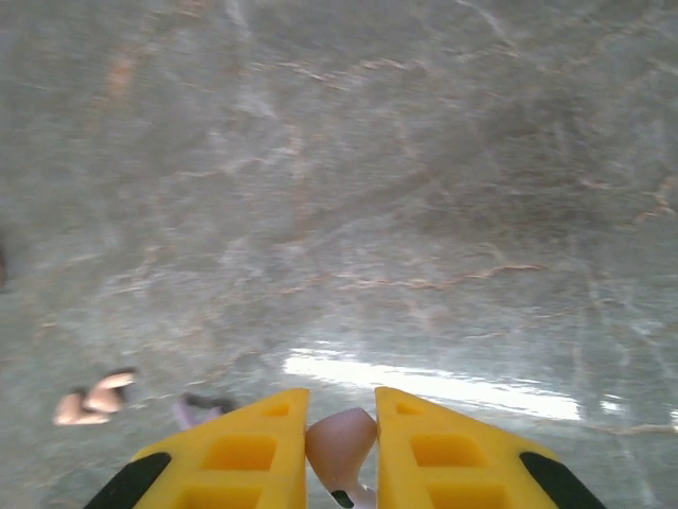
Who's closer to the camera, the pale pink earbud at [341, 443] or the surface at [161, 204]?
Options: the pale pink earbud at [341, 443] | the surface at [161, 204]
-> the pale pink earbud at [341, 443]
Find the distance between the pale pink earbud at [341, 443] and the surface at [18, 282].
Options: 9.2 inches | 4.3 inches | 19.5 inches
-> 9.2 inches
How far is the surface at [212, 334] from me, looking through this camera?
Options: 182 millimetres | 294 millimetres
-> 182 millimetres
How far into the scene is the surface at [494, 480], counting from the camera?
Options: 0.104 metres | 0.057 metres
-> 0.057 metres
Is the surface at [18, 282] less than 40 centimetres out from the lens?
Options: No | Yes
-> Yes
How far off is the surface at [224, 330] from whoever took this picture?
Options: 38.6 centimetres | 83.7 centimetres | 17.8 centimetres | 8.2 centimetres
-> 17.8 centimetres
